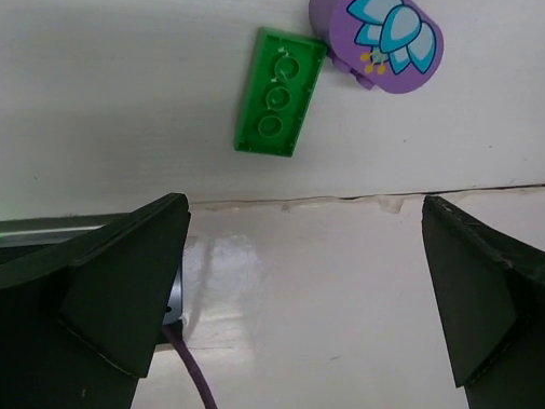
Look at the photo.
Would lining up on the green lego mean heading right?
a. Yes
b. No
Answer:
b
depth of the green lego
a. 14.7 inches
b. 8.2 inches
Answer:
b
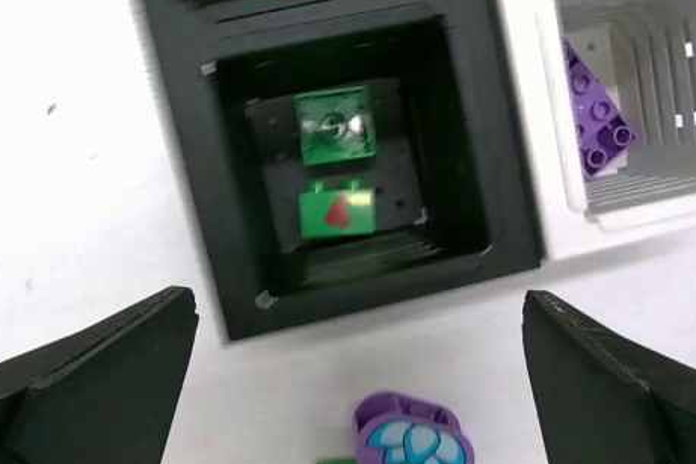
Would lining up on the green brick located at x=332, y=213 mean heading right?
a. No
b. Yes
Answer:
a
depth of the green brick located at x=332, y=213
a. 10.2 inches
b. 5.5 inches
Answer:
a
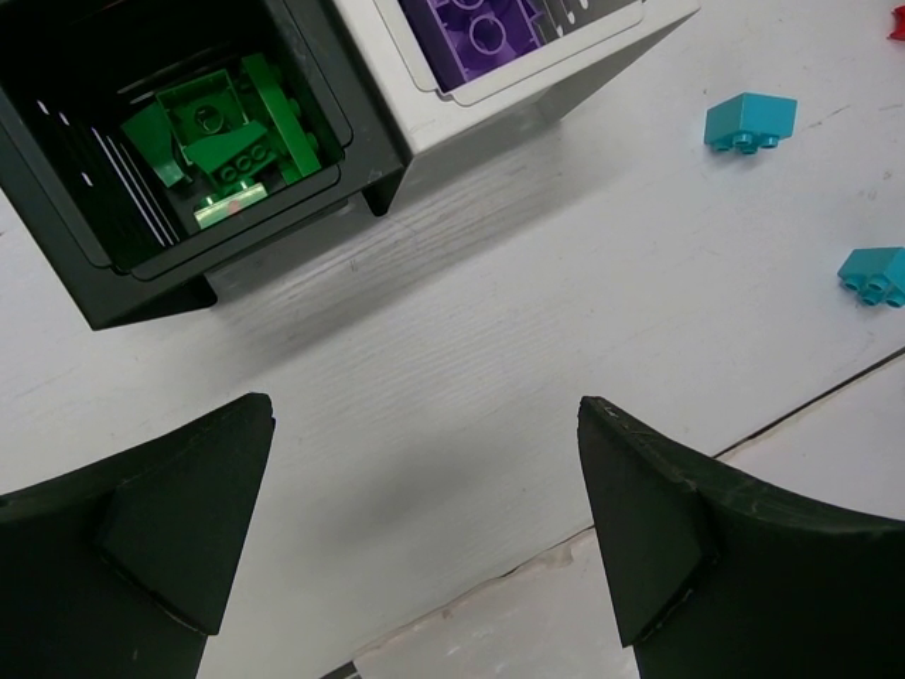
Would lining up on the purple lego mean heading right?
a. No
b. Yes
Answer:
b
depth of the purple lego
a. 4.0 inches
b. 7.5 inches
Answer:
b
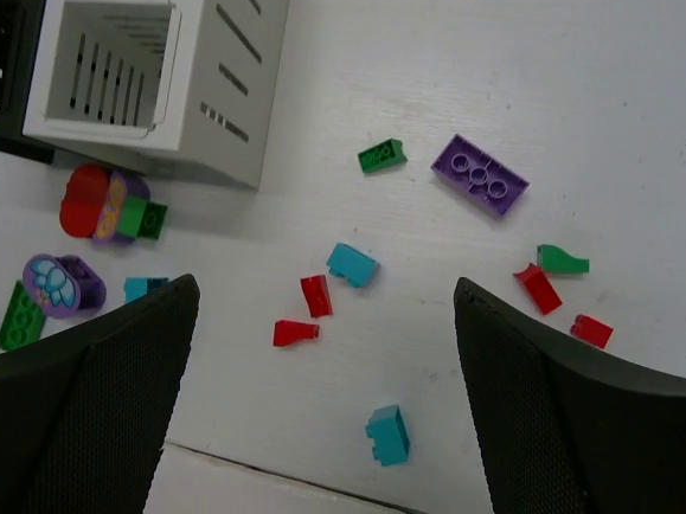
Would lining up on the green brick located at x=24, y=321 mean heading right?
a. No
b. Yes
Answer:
a
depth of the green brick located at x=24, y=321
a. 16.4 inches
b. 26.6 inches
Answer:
a
